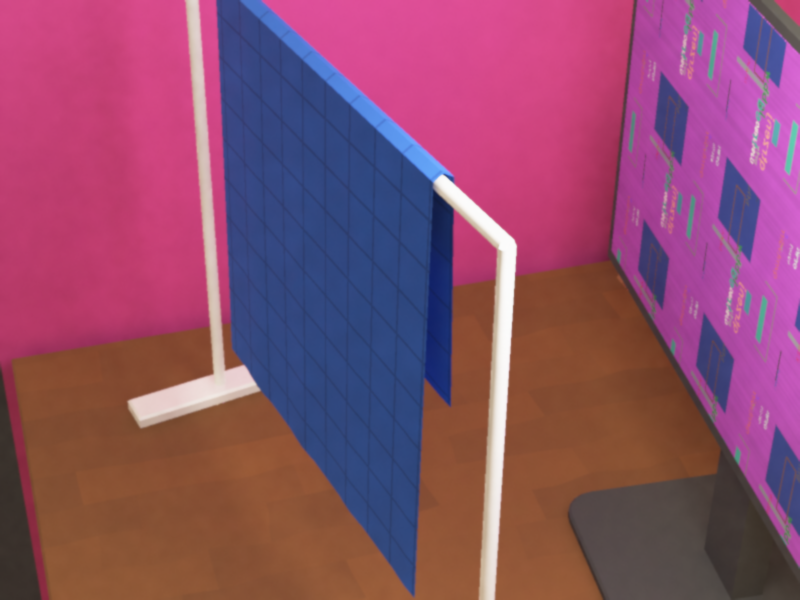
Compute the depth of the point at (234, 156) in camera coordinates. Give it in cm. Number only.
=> 114.2
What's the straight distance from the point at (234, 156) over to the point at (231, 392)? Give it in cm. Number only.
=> 28.8
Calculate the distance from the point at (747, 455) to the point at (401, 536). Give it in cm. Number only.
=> 24.7
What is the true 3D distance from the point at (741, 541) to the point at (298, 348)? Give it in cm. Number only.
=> 34.9
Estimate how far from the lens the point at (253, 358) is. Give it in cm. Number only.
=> 121.9
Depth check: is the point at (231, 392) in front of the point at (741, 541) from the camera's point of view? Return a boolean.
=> False
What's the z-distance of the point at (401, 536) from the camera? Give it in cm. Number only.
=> 103.4
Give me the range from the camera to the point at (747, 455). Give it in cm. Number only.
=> 107.5
